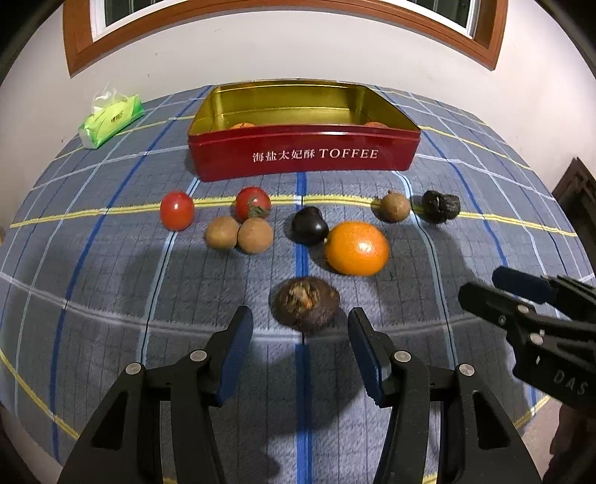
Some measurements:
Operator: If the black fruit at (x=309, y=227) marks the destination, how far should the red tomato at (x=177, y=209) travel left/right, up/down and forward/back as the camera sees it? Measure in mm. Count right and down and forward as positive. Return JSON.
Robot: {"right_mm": 97, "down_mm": 16, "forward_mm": 1}
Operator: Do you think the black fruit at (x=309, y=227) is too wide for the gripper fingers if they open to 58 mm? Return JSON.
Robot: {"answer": false}
